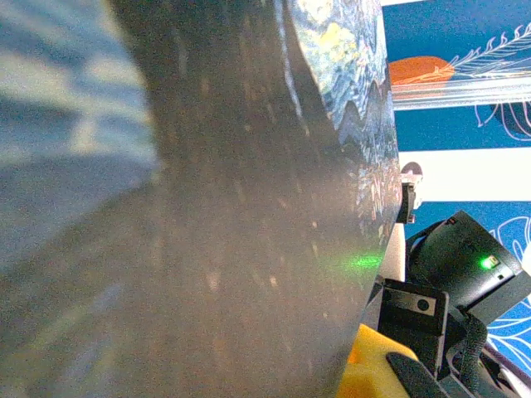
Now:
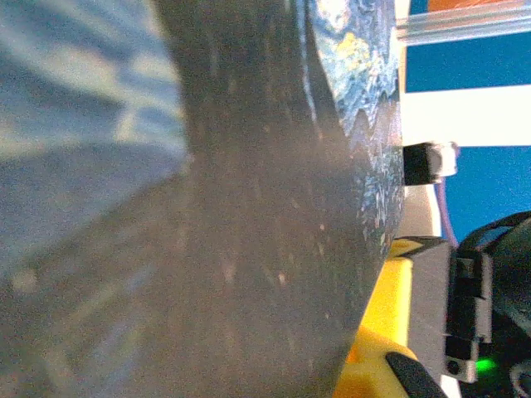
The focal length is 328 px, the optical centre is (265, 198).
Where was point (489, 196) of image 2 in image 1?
hidden
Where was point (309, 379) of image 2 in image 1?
on the gripper
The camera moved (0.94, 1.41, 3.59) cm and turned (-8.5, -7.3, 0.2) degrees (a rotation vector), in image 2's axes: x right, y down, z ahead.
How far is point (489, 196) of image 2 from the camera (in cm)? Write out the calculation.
Same point in image 1: hidden, so can't triangulate
Depth by eye ≈ 61.0 cm
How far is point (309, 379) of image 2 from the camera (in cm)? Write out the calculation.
Same point in image 1: it moves with the camera, so can't triangulate
Depth by eye ≈ 5.2 cm
